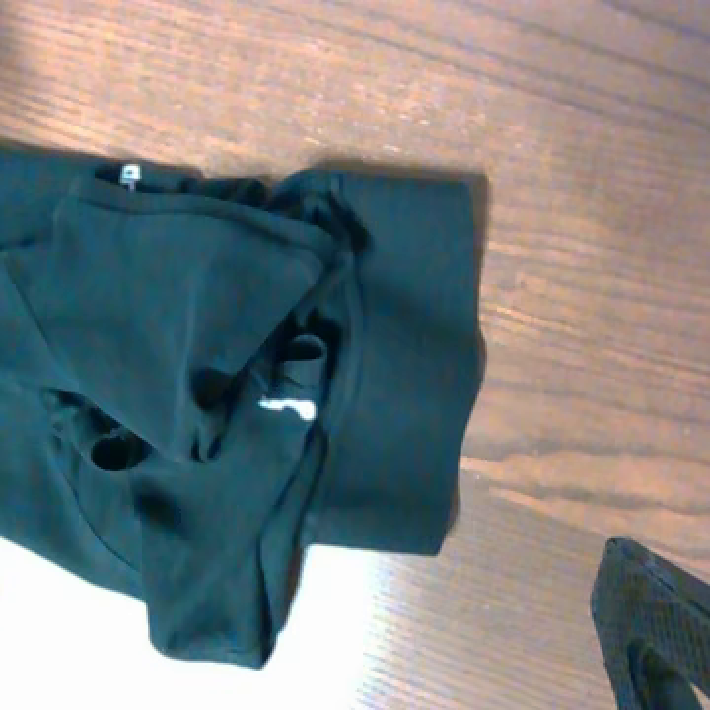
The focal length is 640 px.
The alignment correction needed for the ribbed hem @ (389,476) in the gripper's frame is 4.6 centimeters right and 11.6 centimeters down.
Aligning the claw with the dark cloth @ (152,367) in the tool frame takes 6.6 centimeters left and 5.7 centimeters down.
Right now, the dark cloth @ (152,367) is 21.0 centimeters from the gripper tips.
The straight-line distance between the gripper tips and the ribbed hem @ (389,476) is 22.8 centimeters.
